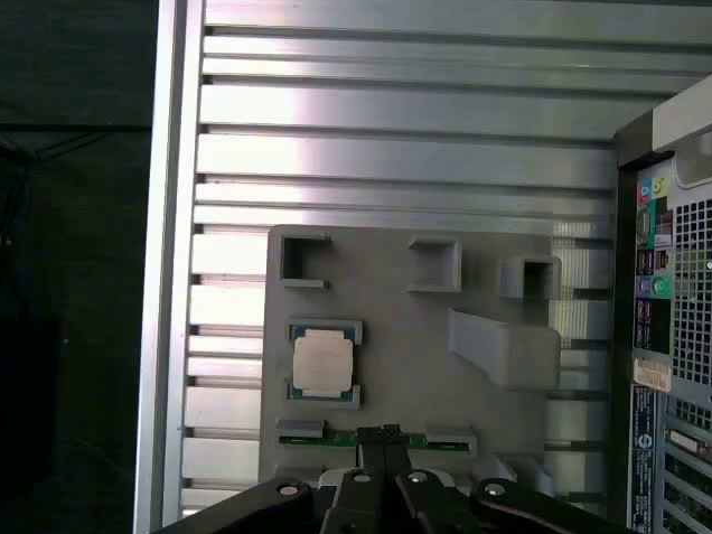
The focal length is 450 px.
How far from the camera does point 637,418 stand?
0.326 m

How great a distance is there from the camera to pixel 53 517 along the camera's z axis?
1.180 m

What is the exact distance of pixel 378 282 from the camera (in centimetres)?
34.2

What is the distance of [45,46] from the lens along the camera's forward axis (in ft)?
4.058

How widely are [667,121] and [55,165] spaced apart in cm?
141.2

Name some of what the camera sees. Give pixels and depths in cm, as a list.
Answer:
- grey fixture plate [412,336]: 34.0 cm
- cpu [324,362]: 32.4 cm
- ribbed metal tabletop [390,111]: 35.4 cm

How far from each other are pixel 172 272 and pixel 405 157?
20.6 centimetres

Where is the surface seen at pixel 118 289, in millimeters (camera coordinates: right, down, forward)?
(-652, 61, 1206)

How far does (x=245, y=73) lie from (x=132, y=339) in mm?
1048

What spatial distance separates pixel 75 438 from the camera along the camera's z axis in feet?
3.889

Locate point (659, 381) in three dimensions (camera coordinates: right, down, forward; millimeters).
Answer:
(207, 78, 299)

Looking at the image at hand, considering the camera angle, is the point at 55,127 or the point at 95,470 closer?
the point at 55,127

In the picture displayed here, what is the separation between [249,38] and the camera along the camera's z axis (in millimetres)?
357

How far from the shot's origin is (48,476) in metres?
1.180

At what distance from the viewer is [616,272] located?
0.332m

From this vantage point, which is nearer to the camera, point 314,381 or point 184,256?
point 314,381

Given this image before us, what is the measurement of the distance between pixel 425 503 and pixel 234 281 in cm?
27.9

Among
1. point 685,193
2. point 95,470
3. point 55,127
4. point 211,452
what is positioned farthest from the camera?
point 95,470
